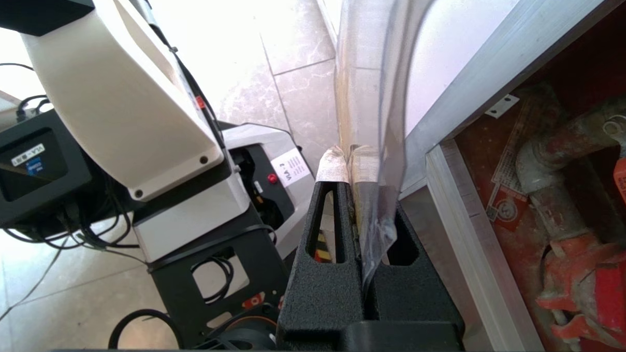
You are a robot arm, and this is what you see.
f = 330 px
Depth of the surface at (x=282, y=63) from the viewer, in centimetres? 147.7 cm
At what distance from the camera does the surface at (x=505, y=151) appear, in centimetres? 37.7 cm
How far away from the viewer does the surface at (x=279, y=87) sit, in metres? 1.452 m
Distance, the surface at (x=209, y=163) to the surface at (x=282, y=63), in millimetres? 1175 mm
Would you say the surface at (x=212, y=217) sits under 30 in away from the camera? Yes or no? yes
